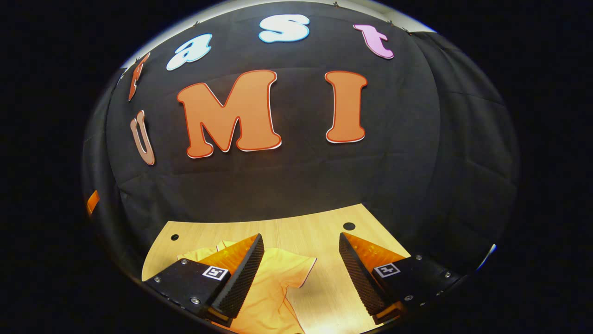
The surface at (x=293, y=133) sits 18.7 inches from the camera.
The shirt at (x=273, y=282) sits 13.3 inches from the camera.
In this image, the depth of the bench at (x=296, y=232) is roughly 22.8 inches.
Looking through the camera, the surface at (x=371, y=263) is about 3.1 inches away.
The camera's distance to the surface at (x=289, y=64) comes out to 14.3 inches.
